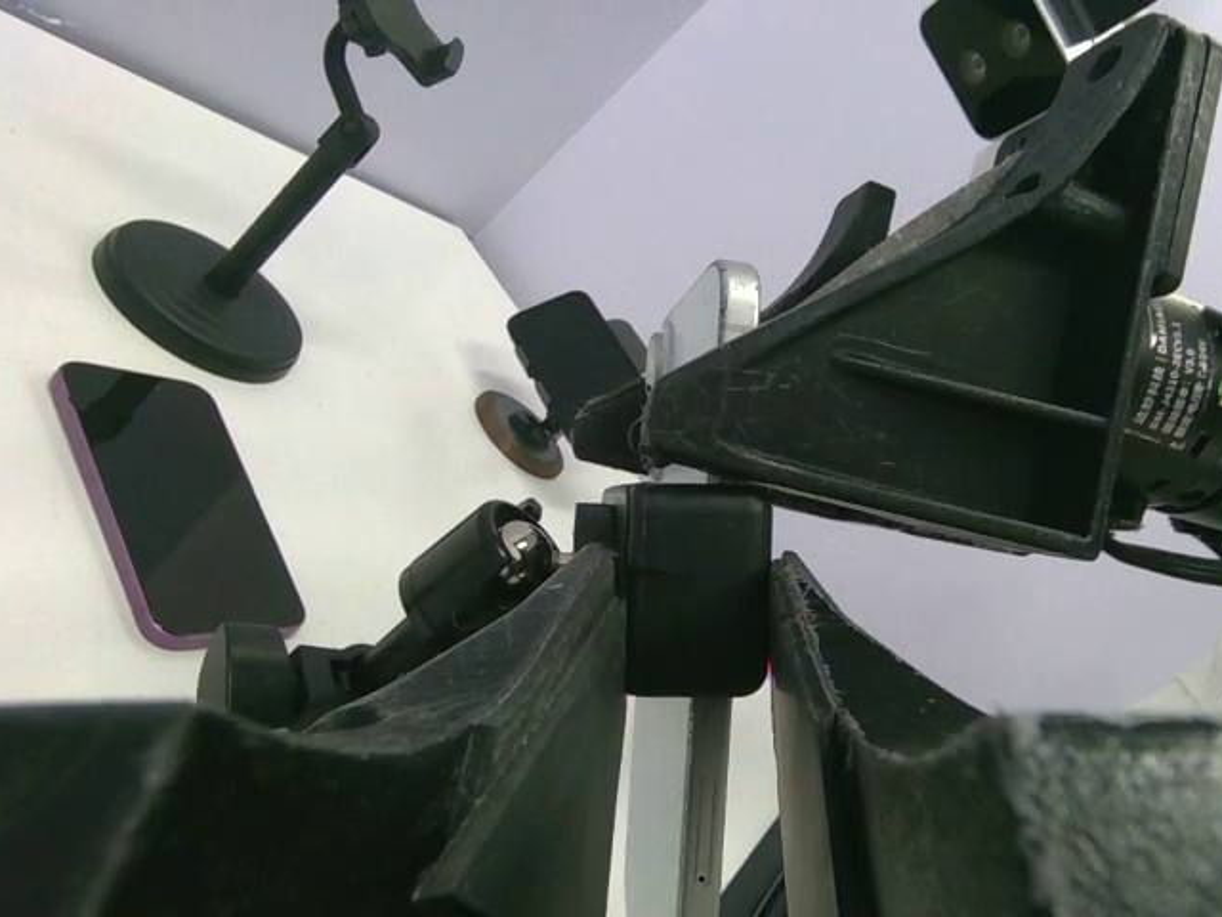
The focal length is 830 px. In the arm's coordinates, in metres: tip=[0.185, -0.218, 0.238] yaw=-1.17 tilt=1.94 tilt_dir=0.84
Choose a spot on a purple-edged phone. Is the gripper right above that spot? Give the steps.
Purple-edged phone: pixel (197, 554)
Going straight down, the gripper lands at: (697, 559)
Gap right in the image ~ -0.087 m
Gap up in the image ~ 0.184 m
Image right, in the arm's axes = (cos(yaw), sin(yaw)) = (cos(-1.17), sin(-1.17)) = (0.390, -0.921)
Image up, in the arm's axes = (-sin(yaw), cos(yaw)) = (0.921, 0.390)
Move = gap right * image right + gap up * image up = -0.087 * (0.390, -0.921) + 0.184 * (0.921, 0.390) = (0.136, 0.152) m
New position = tip + move = (0.185, -0.218) + (0.136, 0.152) = (0.321, -0.066) m
Length of the move = sqrt(0.136**2 + 0.152**2) = 0.204 m
Lined up (within 0.02 m)? 0.204 >= 0.02, so no
